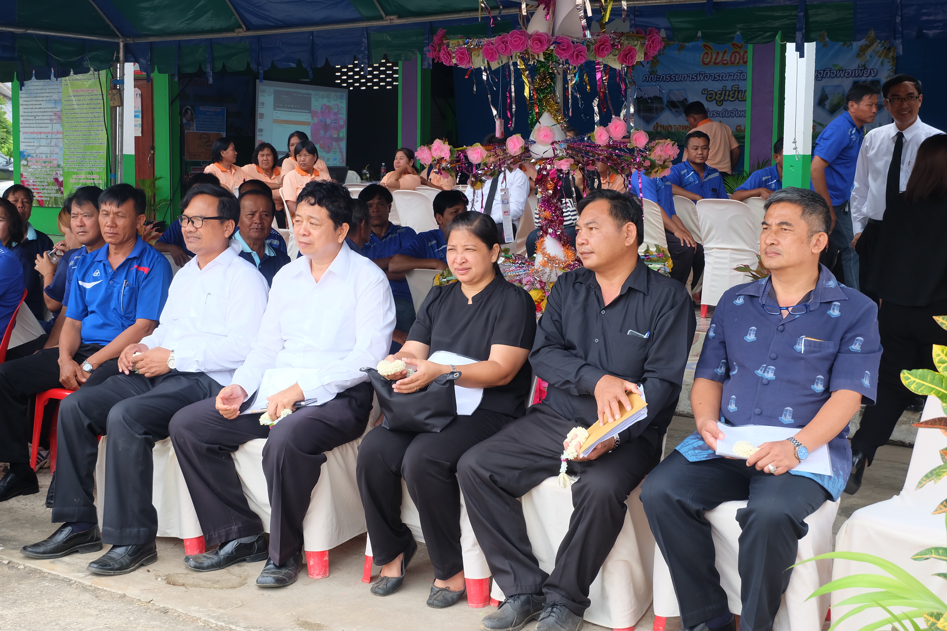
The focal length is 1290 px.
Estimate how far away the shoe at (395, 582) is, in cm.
404.0
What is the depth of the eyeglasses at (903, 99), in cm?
625.0
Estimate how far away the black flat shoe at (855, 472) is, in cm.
533.0
